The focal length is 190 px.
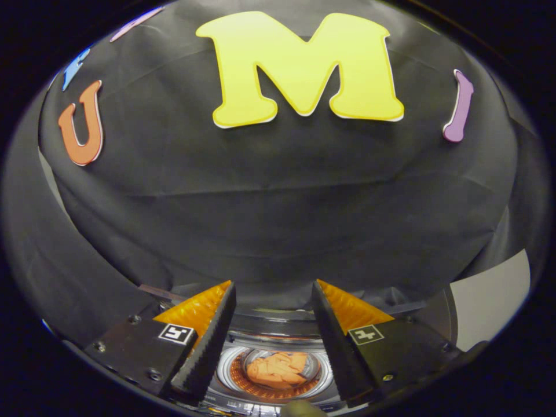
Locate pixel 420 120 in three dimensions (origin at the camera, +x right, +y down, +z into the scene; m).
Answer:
(0.320, -0.228, 0.274)

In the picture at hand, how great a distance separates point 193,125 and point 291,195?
287mm

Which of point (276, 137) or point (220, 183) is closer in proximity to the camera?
point (276, 137)

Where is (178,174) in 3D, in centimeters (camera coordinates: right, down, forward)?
(-24.7, -9.7, 40.8)

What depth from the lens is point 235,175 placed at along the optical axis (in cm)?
40.8

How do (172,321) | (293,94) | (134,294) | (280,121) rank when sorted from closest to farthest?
(172,321), (293,94), (280,121), (134,294)

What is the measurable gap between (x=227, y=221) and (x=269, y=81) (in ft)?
1.333

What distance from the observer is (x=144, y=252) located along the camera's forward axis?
0.646 metres

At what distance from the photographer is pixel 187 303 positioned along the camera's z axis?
97 mm

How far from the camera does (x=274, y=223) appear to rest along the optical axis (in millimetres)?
499

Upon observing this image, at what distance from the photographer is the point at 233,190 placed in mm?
436

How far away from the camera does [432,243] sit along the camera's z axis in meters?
0.534

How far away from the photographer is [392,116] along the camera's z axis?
0.891 ft

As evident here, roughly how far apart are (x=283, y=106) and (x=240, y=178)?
0.676 ft

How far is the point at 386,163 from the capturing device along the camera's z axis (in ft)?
1.197

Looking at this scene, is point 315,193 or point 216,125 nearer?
point 216,125

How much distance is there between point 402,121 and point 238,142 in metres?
0.354

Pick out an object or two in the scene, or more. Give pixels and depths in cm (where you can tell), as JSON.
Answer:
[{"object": "cloth", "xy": [278, 370]}, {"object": "booth wall", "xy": [273, 202], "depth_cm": 45.4}, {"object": "washer", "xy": [273, 333]}]
